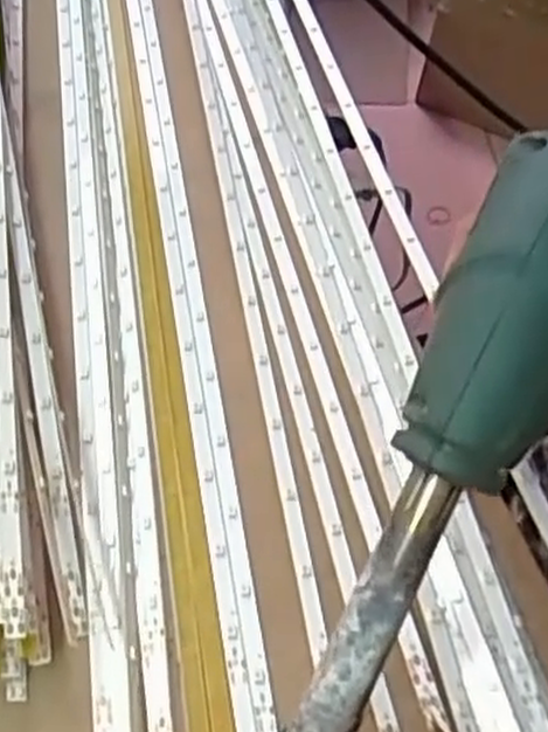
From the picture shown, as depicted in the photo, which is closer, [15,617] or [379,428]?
[15,617]

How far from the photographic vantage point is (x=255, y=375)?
319mm

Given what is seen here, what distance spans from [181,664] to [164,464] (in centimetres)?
6.3

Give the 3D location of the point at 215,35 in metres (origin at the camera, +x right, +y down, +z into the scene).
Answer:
(-0.027, -0.150, 0.393)

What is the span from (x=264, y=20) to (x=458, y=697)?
0.932 ft

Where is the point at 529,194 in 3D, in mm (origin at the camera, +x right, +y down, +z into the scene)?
(60, -41, 220)

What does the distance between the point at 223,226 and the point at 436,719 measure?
187 millimetres

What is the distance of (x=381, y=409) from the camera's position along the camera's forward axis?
1.015ft

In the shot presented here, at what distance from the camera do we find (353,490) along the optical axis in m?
0.298

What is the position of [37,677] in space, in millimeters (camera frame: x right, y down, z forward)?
(-71, 93, 264)

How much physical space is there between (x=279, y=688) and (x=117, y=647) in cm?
4.9

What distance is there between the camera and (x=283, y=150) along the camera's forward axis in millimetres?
363

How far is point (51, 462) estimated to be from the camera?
0.292 m

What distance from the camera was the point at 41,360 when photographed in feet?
0.999

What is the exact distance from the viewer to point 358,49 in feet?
3.815

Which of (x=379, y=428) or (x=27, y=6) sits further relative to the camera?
(x=27, y=6)

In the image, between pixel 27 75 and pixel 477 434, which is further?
pixel 27 75

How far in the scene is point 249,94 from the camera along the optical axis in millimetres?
379

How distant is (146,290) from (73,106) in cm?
10.2

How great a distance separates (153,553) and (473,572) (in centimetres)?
9.8

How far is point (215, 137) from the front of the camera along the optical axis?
1.200ft

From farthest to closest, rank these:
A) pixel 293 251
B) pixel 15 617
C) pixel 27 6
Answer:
pixel 27 6
pixel 293 251
pixel 15 617

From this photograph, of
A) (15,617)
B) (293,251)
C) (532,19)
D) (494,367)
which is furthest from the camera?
(532,19)
